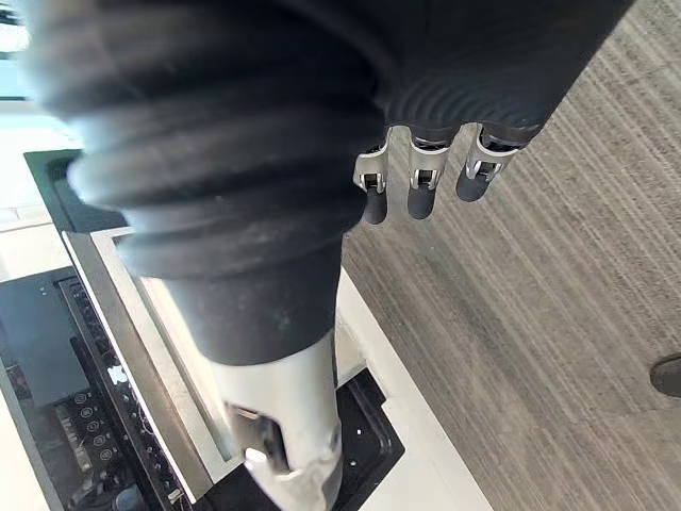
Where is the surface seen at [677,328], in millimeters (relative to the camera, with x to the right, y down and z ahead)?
(533, 92, 483)

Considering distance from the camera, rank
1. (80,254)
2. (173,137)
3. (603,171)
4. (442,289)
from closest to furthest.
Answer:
(173,137) < (80,254) < (603,171) < (442,289)

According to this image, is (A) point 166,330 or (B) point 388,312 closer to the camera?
(A) point 166,330

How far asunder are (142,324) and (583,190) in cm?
64.7

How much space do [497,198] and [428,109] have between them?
1.916 ft

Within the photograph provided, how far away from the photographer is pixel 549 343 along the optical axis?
2.046ft

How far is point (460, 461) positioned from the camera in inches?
35.49

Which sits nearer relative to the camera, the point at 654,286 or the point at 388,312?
the point at 654,286

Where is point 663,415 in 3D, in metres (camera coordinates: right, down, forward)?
(0.571, 0.253, 0.538)

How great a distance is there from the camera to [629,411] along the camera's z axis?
0.57 meters

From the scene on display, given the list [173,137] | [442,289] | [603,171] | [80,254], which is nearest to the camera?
[173,137]

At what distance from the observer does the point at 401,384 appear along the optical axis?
940mm

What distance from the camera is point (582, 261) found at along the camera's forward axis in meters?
0.54

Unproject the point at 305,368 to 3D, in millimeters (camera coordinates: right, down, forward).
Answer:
(-6, 22, 70)

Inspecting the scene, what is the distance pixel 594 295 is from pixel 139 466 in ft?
2.73

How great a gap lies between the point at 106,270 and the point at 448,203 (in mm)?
587

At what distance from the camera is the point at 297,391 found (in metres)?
0.07

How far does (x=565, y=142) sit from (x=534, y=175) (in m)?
0.06

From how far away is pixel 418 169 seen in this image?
0.17 m

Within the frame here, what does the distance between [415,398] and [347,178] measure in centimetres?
97.9

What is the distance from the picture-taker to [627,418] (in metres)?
0.58

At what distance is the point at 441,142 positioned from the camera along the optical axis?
143 millimetres
